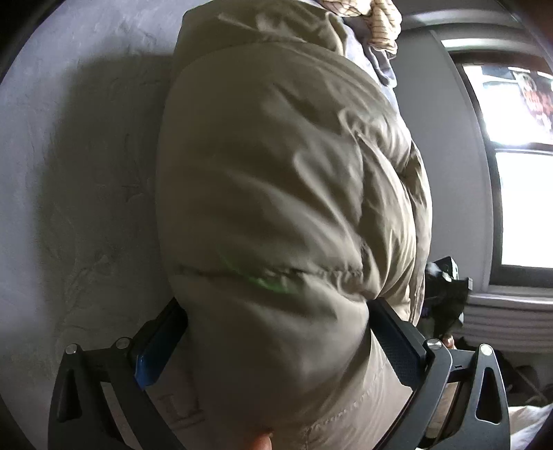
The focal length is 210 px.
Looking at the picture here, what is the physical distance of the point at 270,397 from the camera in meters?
0.07

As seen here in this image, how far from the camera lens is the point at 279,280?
72 millimetres

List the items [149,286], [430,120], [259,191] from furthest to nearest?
1. [430,120]
2. [149,286]
3. [259,191]

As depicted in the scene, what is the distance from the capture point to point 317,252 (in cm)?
7.5

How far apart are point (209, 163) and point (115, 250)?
85 millimetres

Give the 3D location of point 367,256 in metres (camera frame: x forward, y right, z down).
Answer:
(0.088, 0.041, 0.010)

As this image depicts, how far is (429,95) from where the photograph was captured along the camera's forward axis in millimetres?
644

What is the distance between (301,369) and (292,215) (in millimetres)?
62

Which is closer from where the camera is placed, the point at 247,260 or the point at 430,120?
the point at 247,260

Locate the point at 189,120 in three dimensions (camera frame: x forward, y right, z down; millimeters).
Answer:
(73, -36, -47)

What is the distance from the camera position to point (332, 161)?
7.7cm

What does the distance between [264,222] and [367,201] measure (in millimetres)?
47

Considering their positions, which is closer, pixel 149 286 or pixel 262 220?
pixel 262 220

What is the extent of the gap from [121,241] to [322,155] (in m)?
0.12

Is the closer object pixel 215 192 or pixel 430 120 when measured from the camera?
pixel 215 192

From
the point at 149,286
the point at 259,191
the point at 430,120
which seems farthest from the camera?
the point at 430,120

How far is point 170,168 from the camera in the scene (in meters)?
0.08

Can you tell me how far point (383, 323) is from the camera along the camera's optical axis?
3.41 inches

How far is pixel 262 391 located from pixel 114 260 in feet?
0.36

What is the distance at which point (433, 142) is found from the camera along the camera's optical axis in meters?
0.69

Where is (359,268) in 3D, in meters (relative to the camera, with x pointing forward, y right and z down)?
(0.085, 0.036, 0.014)

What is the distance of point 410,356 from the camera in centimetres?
6.1
